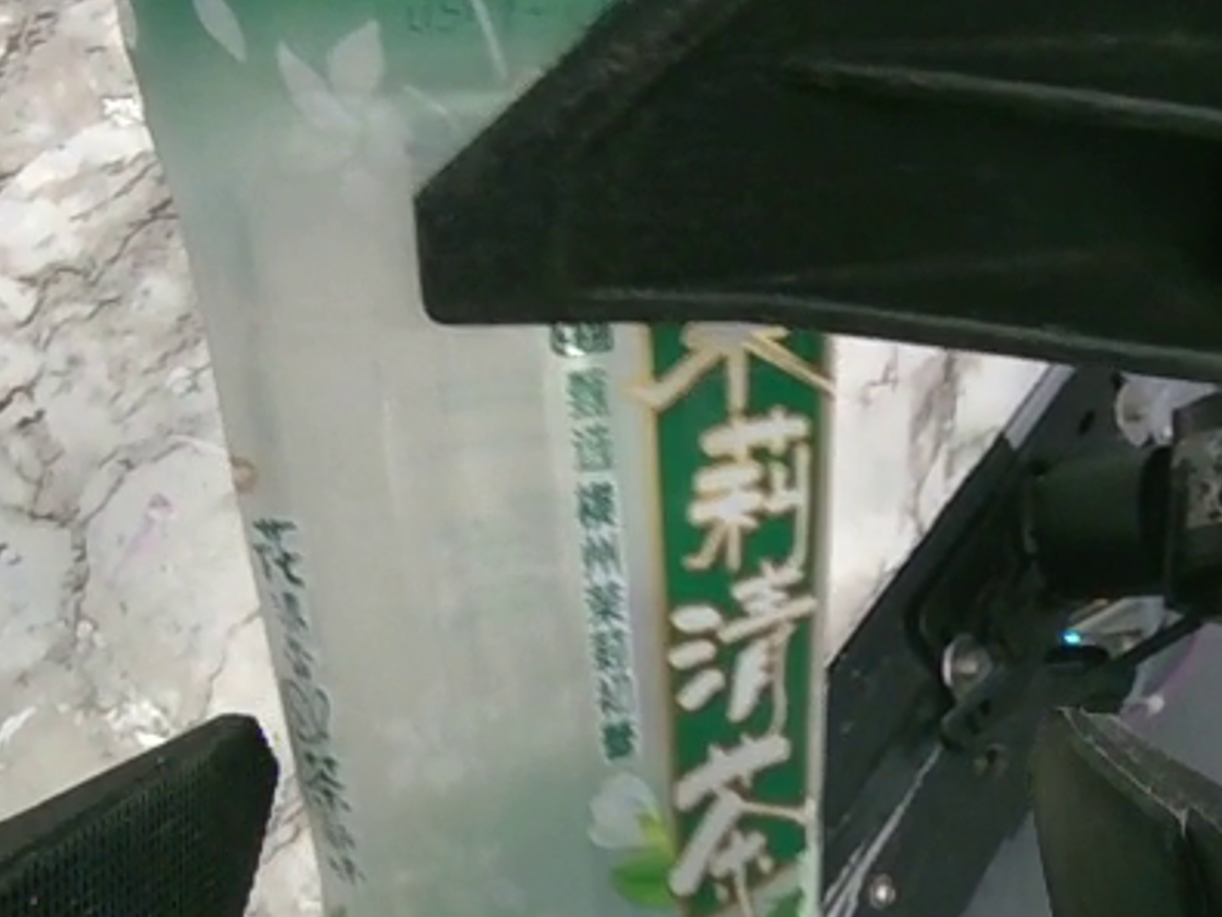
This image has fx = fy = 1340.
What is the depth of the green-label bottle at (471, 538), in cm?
13.9
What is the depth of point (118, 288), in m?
0.331
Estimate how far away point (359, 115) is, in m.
0.107
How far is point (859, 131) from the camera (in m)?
0.112
